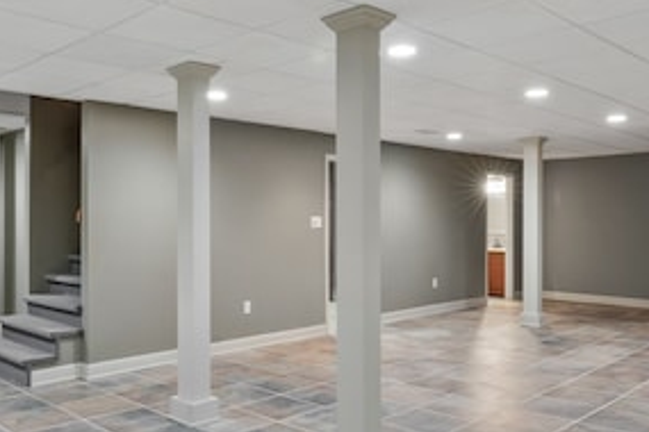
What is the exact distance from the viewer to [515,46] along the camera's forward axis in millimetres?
4484

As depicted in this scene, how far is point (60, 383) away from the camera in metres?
5.77

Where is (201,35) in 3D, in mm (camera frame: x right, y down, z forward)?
(-778, -1126, 4047)

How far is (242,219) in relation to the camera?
7573 millimetres

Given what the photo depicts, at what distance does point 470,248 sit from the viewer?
11.5 m

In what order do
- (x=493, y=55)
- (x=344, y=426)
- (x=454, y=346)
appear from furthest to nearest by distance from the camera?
1. (x=454, y=346)
2. (x=493, y=55)
3. (x=344, y=426)

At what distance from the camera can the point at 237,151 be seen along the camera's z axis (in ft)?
24.7

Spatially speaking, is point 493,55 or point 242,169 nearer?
point 493,55

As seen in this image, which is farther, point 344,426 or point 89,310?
point 89,310

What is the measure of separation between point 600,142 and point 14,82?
820cm

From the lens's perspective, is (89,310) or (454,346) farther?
(454,346)

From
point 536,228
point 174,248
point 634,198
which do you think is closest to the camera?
point 174,248

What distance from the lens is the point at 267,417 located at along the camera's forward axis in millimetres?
4881

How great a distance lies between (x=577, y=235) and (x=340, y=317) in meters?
9.50

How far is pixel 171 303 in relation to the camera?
6646mm

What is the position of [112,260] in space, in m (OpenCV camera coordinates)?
(-2.06, 0.44, 6.17)

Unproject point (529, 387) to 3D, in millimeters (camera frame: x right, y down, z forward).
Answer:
(1817, 1547, 5906)

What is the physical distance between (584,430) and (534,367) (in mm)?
2057

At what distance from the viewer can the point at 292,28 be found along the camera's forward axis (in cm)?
395

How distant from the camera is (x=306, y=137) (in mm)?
8362

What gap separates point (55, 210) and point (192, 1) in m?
4.53

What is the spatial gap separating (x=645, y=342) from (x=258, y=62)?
6.21 meters

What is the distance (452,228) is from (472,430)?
6.62 meters
